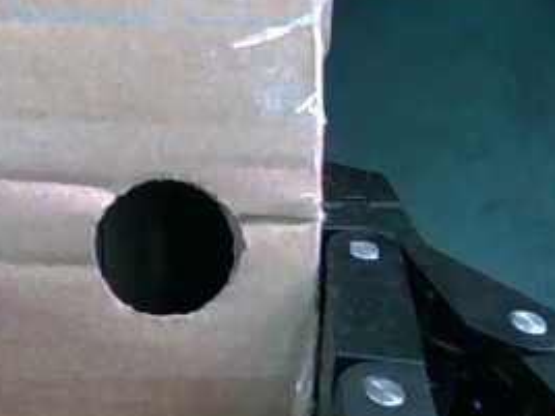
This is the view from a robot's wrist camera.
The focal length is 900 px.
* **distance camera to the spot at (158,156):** 5 inches.
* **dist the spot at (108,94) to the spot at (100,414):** 2 inches.
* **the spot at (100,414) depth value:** 5 inches.
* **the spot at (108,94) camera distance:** 5 inches.
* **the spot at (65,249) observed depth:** 5 inches.
